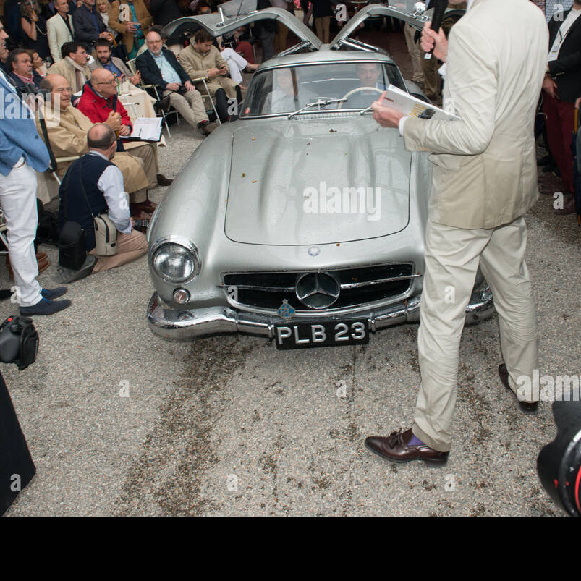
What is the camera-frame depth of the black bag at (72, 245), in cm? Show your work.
Edge pixels: (71, 221), (73, 270)
Real size across the view ≈ 37.9 cm
Apparent size = sqrt((73 - 71)^2 + (270 - 221)^2) = 49 px
Focal length ≈ 590 px
Distance = focal length * real size / apparent size = 590 * 37.9 / 49 = 456.3 cm
